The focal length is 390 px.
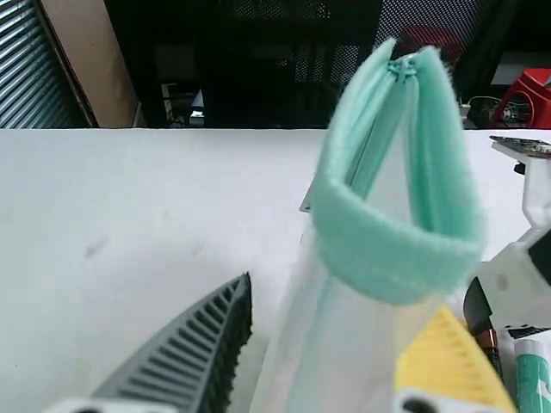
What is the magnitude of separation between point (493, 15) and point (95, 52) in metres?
0.923

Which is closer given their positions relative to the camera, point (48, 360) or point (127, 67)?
point (48, 360)

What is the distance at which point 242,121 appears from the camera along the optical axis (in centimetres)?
67.2

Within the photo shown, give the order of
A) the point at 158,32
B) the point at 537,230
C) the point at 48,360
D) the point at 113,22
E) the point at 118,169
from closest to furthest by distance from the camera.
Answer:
the point at 537,230, the point at 48,360, the point at 118,169, the point at 113,22, the point at 158,32

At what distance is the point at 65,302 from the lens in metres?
0.293

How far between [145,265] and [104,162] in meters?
0.166

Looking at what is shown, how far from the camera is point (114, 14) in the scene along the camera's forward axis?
119.0cm

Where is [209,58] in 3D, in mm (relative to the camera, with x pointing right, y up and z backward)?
(-101, 225, -586)

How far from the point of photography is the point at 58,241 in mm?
339

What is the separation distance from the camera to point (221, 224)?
14.36 inches

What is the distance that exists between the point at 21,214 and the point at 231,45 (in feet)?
1.166

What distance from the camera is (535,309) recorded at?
209 millimetres

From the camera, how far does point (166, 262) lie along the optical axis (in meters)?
0.326

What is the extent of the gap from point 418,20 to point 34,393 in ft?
1.940

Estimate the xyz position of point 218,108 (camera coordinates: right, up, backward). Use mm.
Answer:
(-100, 170, -667)

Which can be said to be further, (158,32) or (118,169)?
(158,32)

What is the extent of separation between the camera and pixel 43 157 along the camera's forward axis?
0.430 metres
